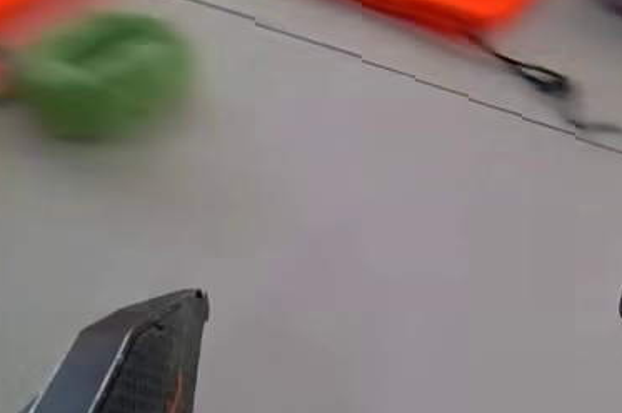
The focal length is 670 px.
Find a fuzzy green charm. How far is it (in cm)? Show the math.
Location: (104, 72)
Edges: (73, 24), (133, 124)
Size in pixels = √((133 - 73)² + (124 - 24)²) = 117 px
Actual size ≈ 4.1 cm
Depth = focal length × actual size / size in pixels = 670 × 4.1 / 117 = 23.5 cm
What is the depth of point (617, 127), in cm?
33.3
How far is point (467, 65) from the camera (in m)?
0.34
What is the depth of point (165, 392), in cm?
8.2
